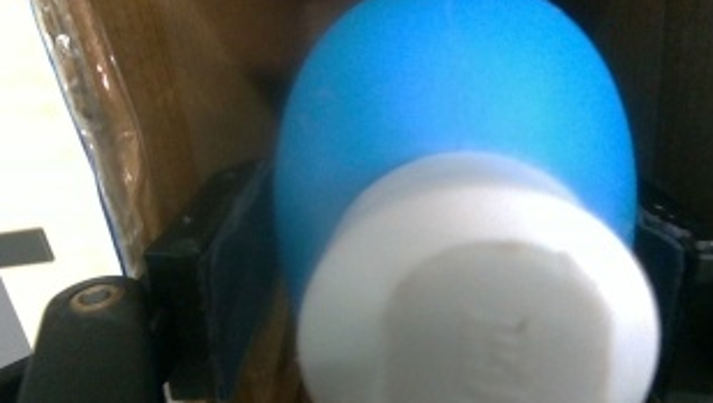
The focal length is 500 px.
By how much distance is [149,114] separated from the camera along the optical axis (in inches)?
2.77

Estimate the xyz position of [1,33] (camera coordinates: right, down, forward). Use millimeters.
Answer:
(-176, -83, 250)

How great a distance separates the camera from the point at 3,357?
120.0 centimetres

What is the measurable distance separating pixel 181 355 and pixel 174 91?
0.039 m

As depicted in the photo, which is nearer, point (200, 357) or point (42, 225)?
point (200, 357)

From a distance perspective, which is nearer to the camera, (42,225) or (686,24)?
(686,24)

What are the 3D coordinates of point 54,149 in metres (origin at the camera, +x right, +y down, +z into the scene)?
(-0.161, -0.028, 0.272)

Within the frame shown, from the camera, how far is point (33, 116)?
0.266 meters

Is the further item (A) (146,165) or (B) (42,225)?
(B) (42,225)

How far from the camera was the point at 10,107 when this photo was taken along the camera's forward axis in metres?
0.266

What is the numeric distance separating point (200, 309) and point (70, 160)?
0.247m

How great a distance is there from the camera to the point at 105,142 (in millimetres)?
62

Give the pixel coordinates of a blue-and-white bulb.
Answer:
(461, 248)

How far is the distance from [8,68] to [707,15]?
29.8 centimetres

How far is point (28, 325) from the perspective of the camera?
32.1 cm

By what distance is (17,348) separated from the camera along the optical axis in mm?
1187

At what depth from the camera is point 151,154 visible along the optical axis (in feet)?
0.229

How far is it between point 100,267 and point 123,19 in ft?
0.881
